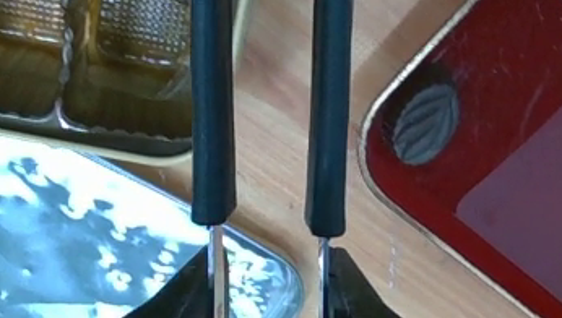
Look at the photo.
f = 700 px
> Of the two, pixel (538,245) and pixel (109,68), which one is farther back?
pixel (538,245)
> Of the two, pixel (86,46) and pixel (239,231), which one is farther back?
pixel (239,231)
> Of the two, pixel (463,130) and pixel (213,315), which one is farther back?
pixel (463,130)
